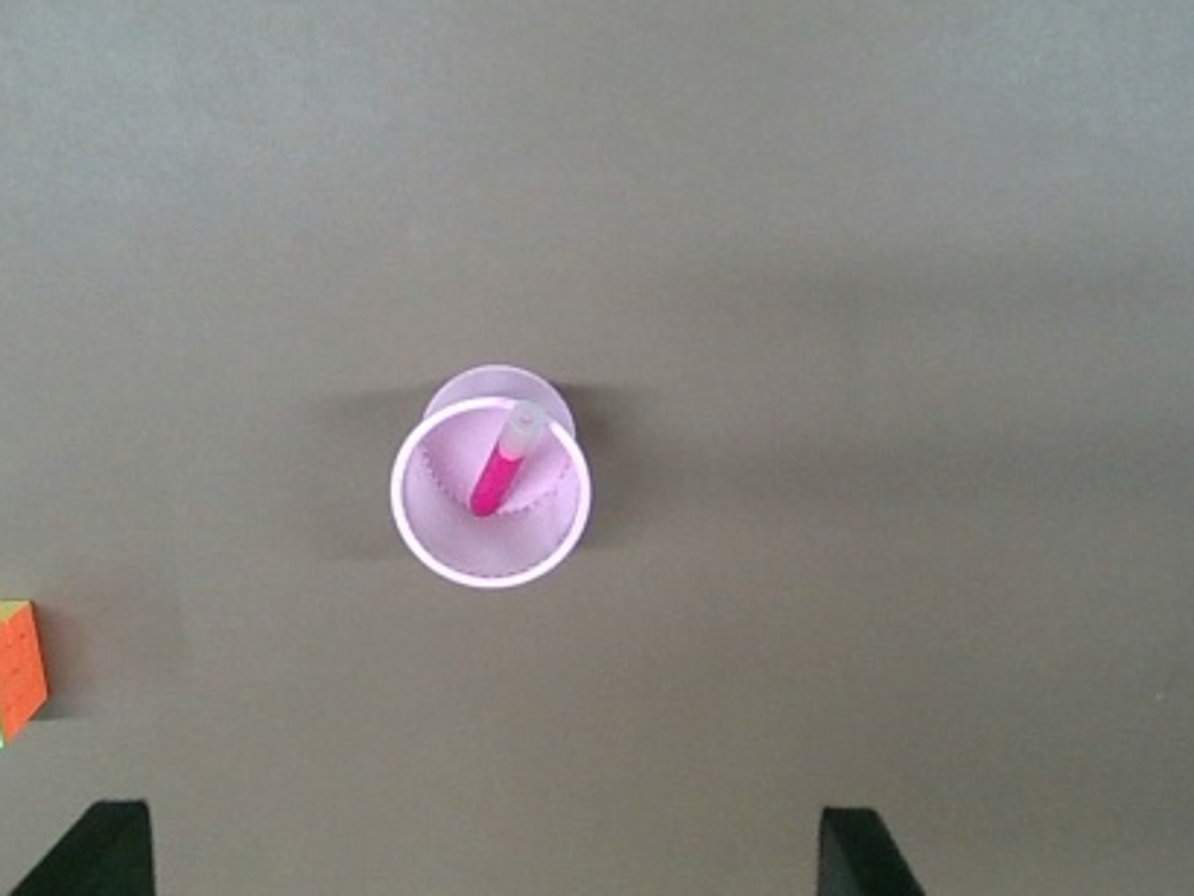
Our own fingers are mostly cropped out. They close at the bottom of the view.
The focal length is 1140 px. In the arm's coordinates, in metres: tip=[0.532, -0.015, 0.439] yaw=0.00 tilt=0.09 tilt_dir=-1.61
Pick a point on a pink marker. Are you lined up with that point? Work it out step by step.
Pink marker: pixel (526, 421)
Spot straight below the gripper: (536, 452)
Gap right in the picture ≈ -0.004 m
Gap up in the picture ≈ 0.014 m
Picture right, in the arm's axes = (cos(yaw), sin(yaw)) = (cos(0.00), sin(0.00)) = (1.000, 0.000)
Picture up, in the arm's axes = (-sin(yaw), cos(yaw)) = (0.000, 1.000)
Move = gap right · picture right + gap up · picture up = -0.004 · (1.000, 0.000) + 0.014 · (0.000, 1.000) = (-0.004, 0.014) m
Goal = tip + move = (0.532, -0.015) + (-0.004, 0.014) = (0.528, -0.001) m
Length of the move = √((-0.004)² + 0.014²) = 0.015 m
Lined up (within 0.02 m)? 0.015 < 0.02, so yes
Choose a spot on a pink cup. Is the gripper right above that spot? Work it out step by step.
Pink cup: pixel (526, 538)
Spot straight below the gripper: (536, 452)
Gap right in the picture ≈ -0.007 m
Gap up in the picture ≈ -0.054 m
Picture right, in the arm's axes = (cos(yaw), sin(yaw)) = (cos(0.00), sin(0.00)) = (1.000, 0.000)
Picture up, in the arm's axes = (-sin(yaw), cos(yaw)) = (0.000, 1.000)
Move = gap right · picture right + gap up · picture up = -0.007 · (1.000, 0.000) + (-0.054) · (0.000, 1.000) = (-0.007, -0.054) m
Goal = tip + move = (0.532, -0.015) + (-0.007, -0.054) = (0.525, -0.069) m
Length of the move = √((-0.007)² + (-0.054)²) = 0.054 m
Lined up (within 0.02 m)? 0.054 ≥ 0.02, so no
